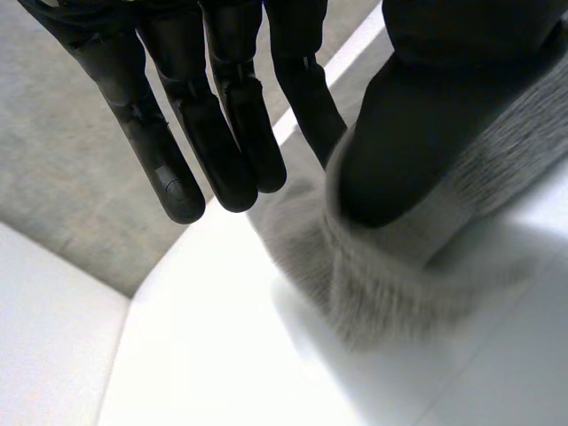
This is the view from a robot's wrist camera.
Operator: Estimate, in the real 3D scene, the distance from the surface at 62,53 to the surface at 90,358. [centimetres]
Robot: about 42.8 centimetres
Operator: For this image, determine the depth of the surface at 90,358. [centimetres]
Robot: about 41.8 centimetres
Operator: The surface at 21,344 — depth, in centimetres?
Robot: about 37.6 centimetres
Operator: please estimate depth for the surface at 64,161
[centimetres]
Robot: about 53.7 centimetres
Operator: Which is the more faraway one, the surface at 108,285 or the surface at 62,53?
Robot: the surface at 108,285
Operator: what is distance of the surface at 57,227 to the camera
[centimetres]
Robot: about 55.7 centimetres
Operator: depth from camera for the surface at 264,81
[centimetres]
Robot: about 59.6 centimetres
